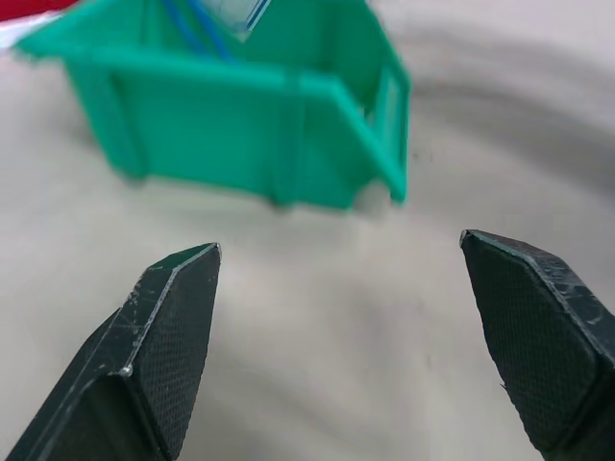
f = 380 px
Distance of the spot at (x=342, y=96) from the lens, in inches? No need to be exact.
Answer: About 6 in.
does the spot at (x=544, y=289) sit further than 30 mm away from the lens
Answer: Yes.
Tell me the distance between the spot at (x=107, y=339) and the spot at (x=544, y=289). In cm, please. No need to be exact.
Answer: The distance is about 7 cm.
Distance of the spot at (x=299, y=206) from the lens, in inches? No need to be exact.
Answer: Around 8 in.
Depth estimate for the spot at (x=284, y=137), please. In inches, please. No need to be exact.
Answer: Depth: 7 in.
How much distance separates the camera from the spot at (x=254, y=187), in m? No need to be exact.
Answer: The depth is 0.20 m.
